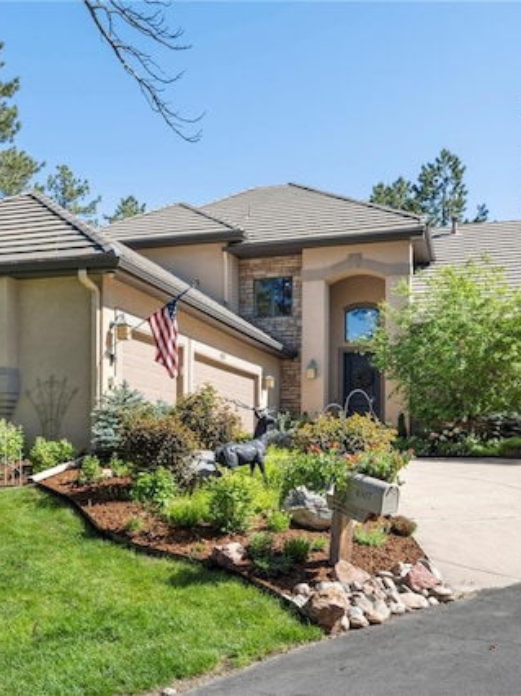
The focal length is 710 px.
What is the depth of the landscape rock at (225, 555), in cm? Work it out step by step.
Edge pixels: (209, 555), (245, 554)
True size ≈ 33.3 cm
Size in the image = √((245 − 209)² + (555 − 554)²) = 36 px
Distance from the camera = focal length × true size / size in the image = 710 × 33.3 / 36 = 656.7 cm
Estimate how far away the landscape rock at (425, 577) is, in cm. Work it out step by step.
Edge pixels: (403, 579), (442, 580)
True size ≈ 34.9 cm
Size in the image = √((442 − 403)² + (580 − 579)²) = 39 px
Distance from the camera = focal length × true size / size in the image = 710 × 34.9 / 39 = 635.4 cm
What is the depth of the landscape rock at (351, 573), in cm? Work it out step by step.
Edge pixels: (332, 565), (371, 588)
True size ≈ 40.2 cm
Size in the image = √((371 − 332)² + (588 − 565)²) = 45 px
Distance from the camera = focal length × true size / size in the image = 710 × 40.2 / 45 = 634.3 cm
